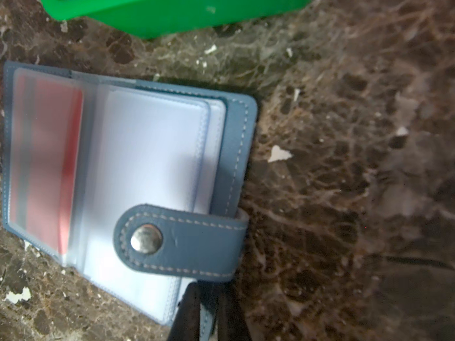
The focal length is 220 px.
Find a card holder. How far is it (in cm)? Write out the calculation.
Pixel: (155, 142)
Opposite edges: (105, 290), (135, 80)
Span in pixels = √((135 − 105)² + (290 − 80)²) = 212 px
Actual span ≈ 10.6 cm
Depth = focal length × actual span / span in pixels = 220 × 10.6 / 212 = 11.0 cm
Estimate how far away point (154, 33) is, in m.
0.10
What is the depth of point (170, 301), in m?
0.10
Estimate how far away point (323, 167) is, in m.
0.08
